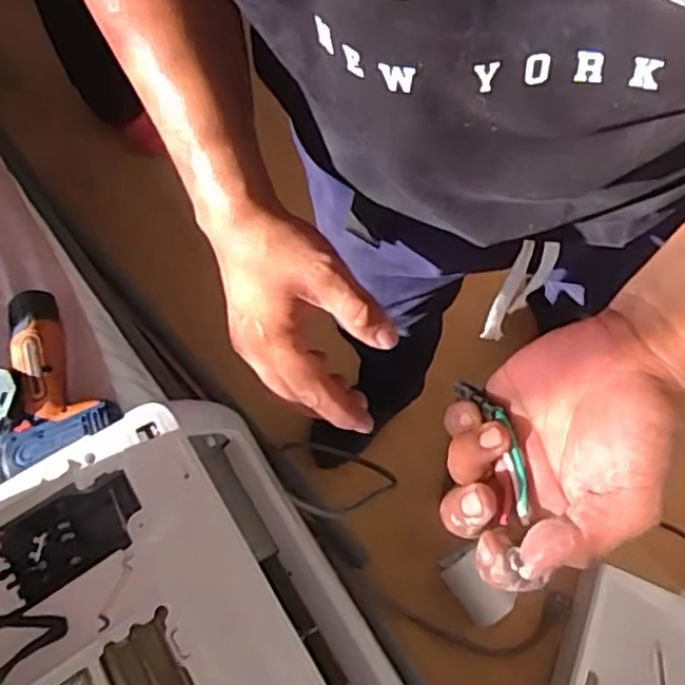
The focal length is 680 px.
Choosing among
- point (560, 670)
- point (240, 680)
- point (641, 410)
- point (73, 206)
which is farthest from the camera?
point (73, 206)

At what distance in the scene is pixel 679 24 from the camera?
0.788 feet

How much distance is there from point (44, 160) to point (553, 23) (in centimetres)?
119.1

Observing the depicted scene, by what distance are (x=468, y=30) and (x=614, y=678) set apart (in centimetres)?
114.0

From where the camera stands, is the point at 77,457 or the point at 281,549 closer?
the point at 77,457

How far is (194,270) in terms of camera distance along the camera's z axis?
1.561 meters

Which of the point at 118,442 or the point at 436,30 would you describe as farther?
the point at 118,442

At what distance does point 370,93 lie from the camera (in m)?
0.310

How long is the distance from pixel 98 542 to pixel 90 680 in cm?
9.6

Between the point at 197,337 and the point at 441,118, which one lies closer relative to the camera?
the point at 441,118

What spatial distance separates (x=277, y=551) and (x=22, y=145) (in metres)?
0.936

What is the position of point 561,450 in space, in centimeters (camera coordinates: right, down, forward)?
(11.0, 5.2, 34.7)

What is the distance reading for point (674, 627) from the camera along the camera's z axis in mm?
1065

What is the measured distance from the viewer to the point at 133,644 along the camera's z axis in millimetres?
511

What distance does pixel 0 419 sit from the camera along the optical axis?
2.260ft

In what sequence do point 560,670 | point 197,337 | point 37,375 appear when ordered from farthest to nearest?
1. point 197,337
2. point 560,670
3. point 37,375

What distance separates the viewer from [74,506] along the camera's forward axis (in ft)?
1.863

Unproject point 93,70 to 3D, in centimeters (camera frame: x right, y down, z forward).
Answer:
(-51.5, -56.7, 133.9)

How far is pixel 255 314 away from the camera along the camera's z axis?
414 millimetres

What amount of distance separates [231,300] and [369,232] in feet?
0.502

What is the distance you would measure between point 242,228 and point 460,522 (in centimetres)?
21.3

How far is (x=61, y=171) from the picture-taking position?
1279 mm

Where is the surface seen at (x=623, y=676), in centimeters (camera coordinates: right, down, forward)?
(43.6, 51.0, 111.4)
